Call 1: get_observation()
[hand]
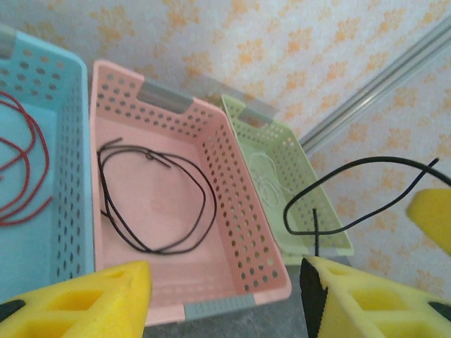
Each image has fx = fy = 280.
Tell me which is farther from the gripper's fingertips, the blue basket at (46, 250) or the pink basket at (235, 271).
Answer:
the pink basket
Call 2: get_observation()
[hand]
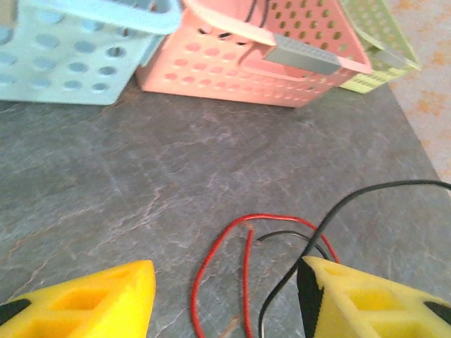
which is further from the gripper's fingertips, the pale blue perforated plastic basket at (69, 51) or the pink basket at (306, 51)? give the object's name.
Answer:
the pink basket
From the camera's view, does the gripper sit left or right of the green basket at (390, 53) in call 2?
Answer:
left
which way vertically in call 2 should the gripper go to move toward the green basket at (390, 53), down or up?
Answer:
up
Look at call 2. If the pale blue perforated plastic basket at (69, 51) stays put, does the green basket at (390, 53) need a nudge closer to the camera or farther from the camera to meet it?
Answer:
closer
